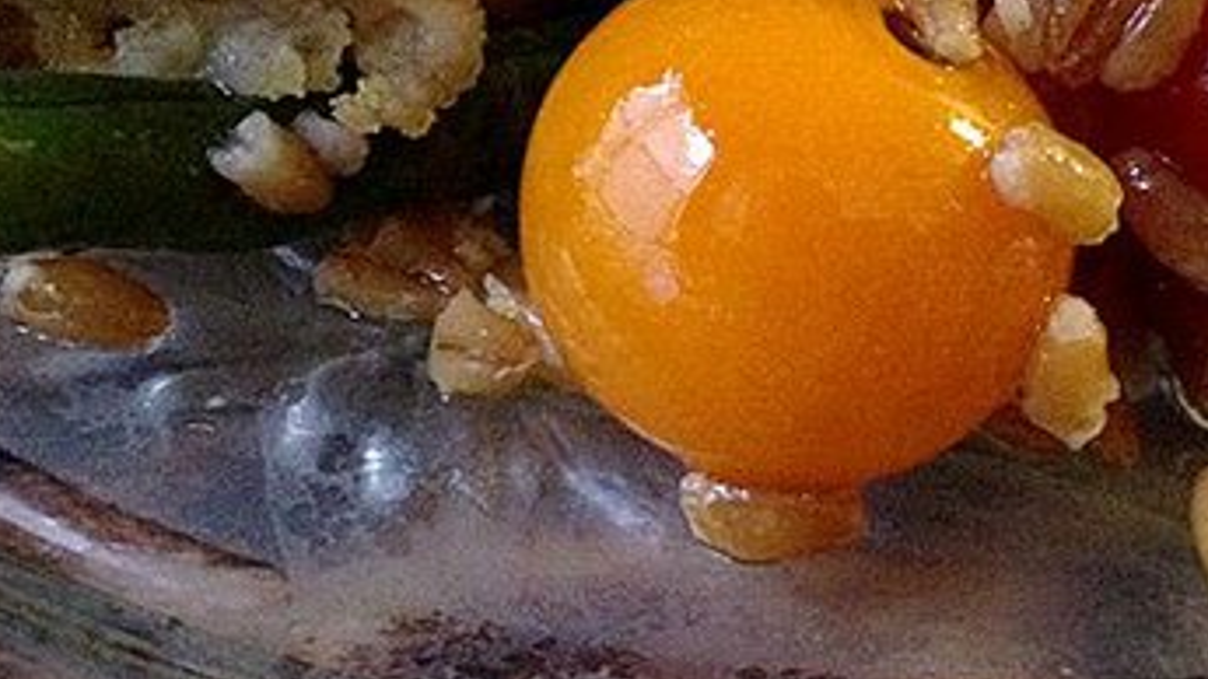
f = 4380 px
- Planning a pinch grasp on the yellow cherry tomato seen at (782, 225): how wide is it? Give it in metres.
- 0.026 m, roughly.
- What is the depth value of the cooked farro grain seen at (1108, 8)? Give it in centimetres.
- 22.3 cm.
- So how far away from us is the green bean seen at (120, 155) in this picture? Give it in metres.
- It's about 0.220 m away.
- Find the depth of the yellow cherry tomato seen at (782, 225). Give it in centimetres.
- About 21.2 cm.
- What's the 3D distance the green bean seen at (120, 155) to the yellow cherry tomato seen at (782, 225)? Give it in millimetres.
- Around 34 mm.
